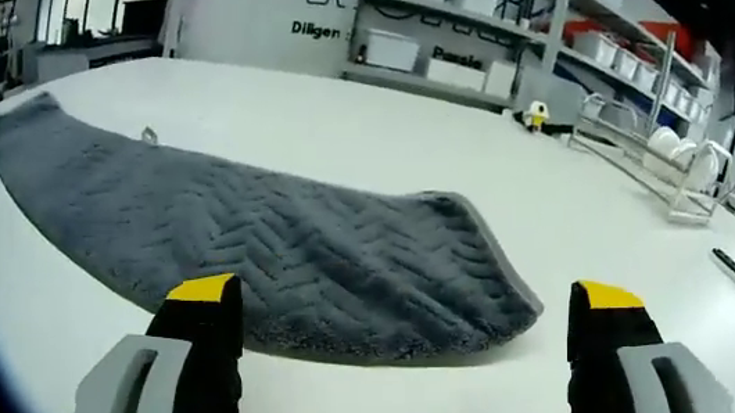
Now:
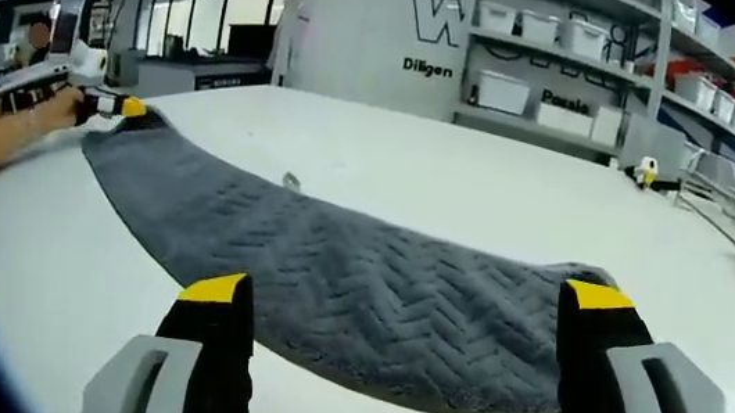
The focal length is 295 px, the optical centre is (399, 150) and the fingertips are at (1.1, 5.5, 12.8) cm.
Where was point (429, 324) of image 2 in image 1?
[244, 251]
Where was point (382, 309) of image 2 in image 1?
[198, 237]
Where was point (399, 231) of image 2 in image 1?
[236, 167]
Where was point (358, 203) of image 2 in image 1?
[207, 148]
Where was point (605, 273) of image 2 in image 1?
[462, 198]
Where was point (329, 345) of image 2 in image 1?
[143, 270]
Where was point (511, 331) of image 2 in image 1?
[335, 258]
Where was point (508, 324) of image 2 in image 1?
[331, 251]
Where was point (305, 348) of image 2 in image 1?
[126, 277]
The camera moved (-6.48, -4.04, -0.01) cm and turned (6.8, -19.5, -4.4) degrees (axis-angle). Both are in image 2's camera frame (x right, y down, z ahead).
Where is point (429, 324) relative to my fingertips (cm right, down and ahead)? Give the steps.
Same point in image 1: (244, 251)
Lens distortion: too large to triangulate
Depth by eye ≈ 17.1 cm
Right of the camera ≈ 2.0 cm
Down from the camera ≈ 11.6 cm
From the fingertips = (right, down, depth) − fingertips = (2.0, 11.6, 17.1) − (1.1, 5.5, 12.8) = (0.9, 6.1, 4.3) cm
Between the fingers? no
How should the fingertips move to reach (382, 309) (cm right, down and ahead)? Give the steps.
Same point in image 1: (198, 237)
Lens distortion: too large to triangulate
Depth by eye ≈ 17.9 cm
Right of the camera ≈ -1.2 cm
Down from the camera ≈ 10.8 cm
From the fingertips = (right, down, depth) − fingertips = (-1.2, 10.8, 17.9) − (1.1, 5.5, 12.8) = (-2.3, 5.3, 5.1) cm
Between the fingers? no
